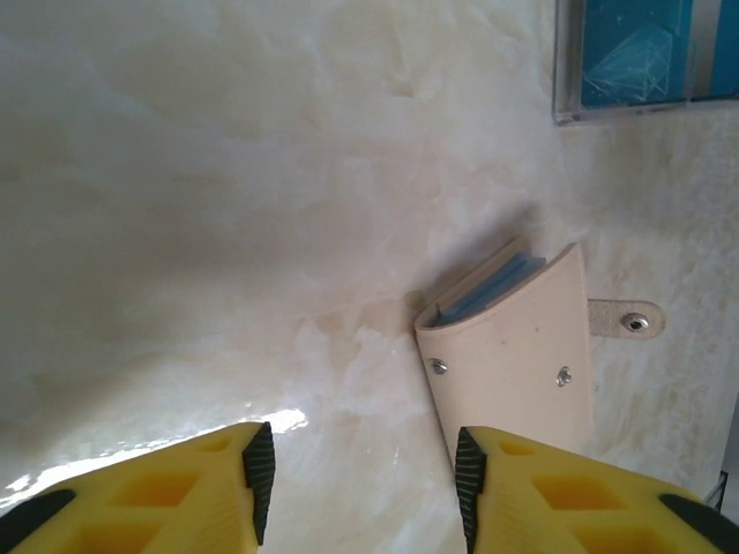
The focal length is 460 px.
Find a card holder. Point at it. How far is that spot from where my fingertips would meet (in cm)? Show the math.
Where the fingertips would meet: pixel (365, 446), depth ≈ 9.4 cm
Card holder: pixel (508, 347), depth ≈ 16.6 cm
Ahead = object depth - fingertip depth = 16.6 - 9.4 = 7.2 cm
Right of the fingertips ≈ 5.3 cm
Down from the fingertips ≈ -1.0 cm
Distance = sqrt(ahead^2 + right^2 + down^2) = sqrt(7.2^2 + 5.3^2 + (-1.0)^2) = 9.0 cm
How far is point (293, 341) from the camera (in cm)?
13.3
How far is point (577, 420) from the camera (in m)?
0.209
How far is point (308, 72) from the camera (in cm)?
12.1
